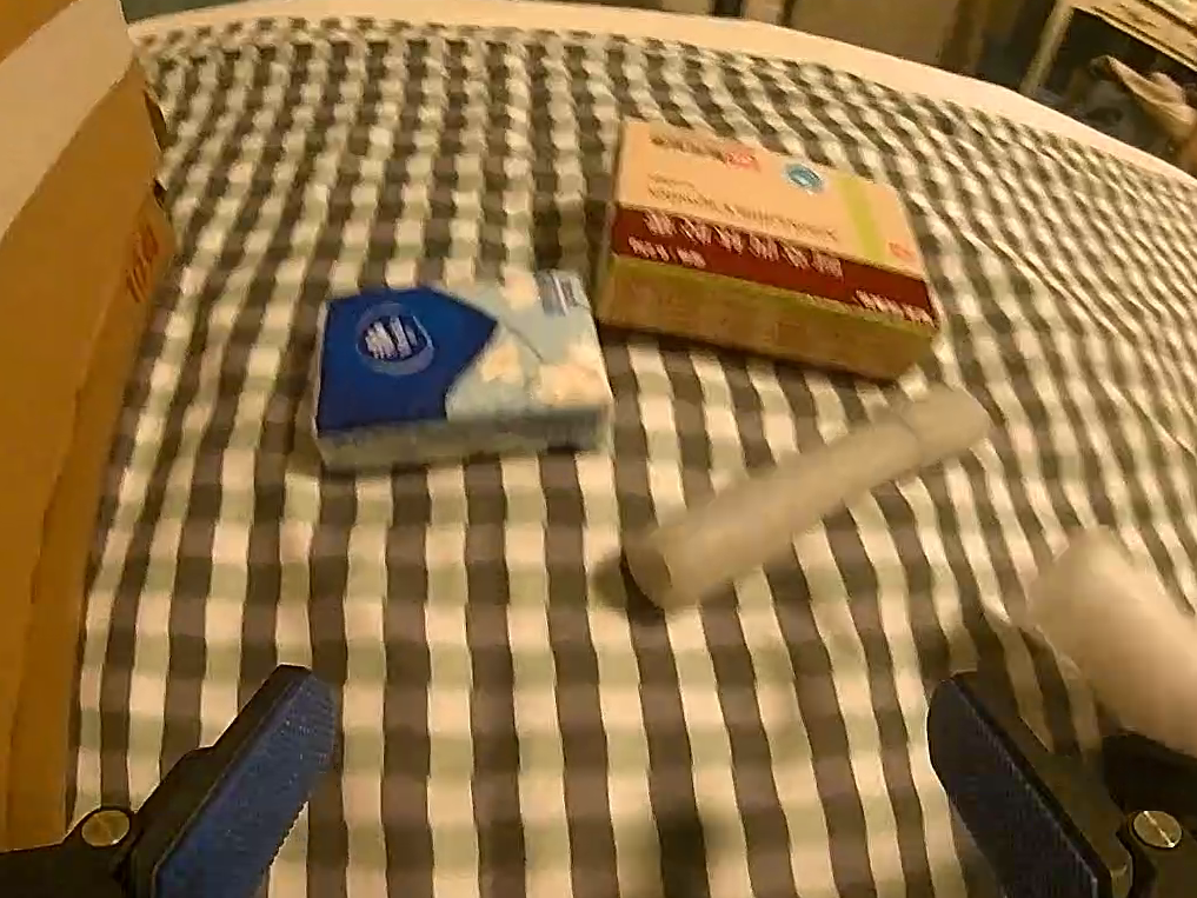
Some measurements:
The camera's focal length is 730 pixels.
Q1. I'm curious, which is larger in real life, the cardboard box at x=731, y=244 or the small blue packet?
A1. cardboard box

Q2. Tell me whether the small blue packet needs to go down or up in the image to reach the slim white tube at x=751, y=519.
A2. down

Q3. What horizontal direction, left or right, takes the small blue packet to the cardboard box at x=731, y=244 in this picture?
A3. right

